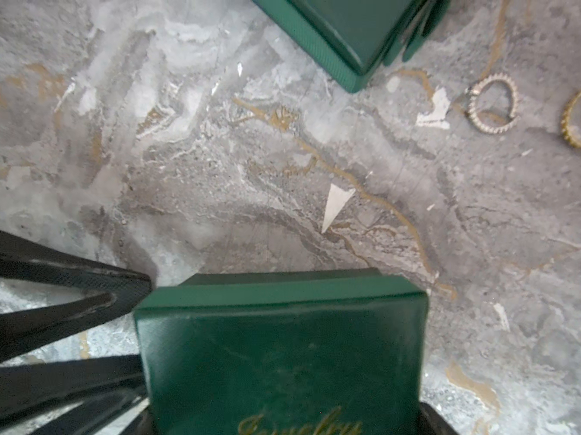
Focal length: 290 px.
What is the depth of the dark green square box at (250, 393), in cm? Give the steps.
True size ≈ 7.9 cm
Endpoints: (149, 393), (418, 393)
Apparent size = 418 - 149 = 269 px
Depth = focal length · true size / apparent size = 290 · 7.9 / 269 = 8.5 cm
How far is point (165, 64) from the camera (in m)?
0.115
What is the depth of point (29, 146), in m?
0.127
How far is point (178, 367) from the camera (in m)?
0.082
